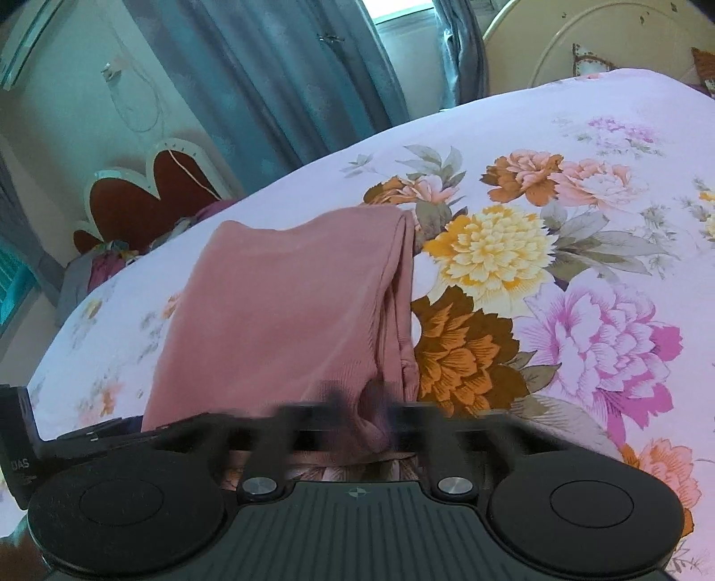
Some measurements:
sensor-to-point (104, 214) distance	158.3 cm
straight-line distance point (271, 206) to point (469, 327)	40.5 cm
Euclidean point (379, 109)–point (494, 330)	120.6 cm
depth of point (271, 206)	51.4 cm
